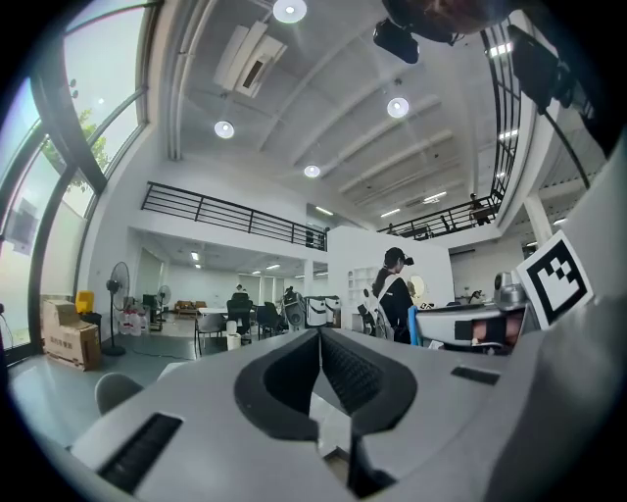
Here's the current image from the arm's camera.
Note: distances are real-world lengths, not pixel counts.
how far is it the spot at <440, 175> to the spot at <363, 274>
19.2 ft
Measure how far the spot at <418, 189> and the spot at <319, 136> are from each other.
17.3 ft
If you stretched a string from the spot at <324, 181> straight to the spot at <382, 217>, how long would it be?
13.4 ft
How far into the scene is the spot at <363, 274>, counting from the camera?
13.3 ft
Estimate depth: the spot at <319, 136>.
13.6 ft
